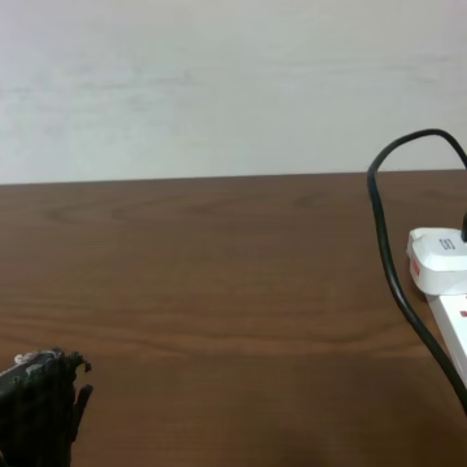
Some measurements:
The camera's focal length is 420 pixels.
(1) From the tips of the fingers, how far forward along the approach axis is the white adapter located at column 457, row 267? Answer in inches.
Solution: roughly 8.6 in
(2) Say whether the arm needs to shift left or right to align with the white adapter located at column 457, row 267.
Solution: right
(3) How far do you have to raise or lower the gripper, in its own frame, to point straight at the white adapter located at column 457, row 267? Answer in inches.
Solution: 3.6 in down
